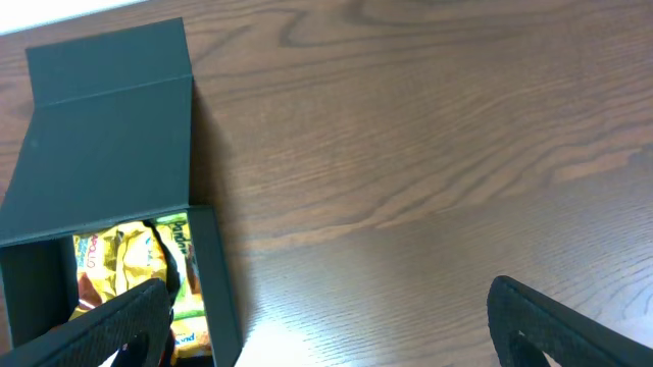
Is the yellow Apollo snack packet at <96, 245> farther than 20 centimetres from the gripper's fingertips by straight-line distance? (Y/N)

Y

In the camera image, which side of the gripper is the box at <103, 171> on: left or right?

left

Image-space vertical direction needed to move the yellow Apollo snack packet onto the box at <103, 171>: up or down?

up

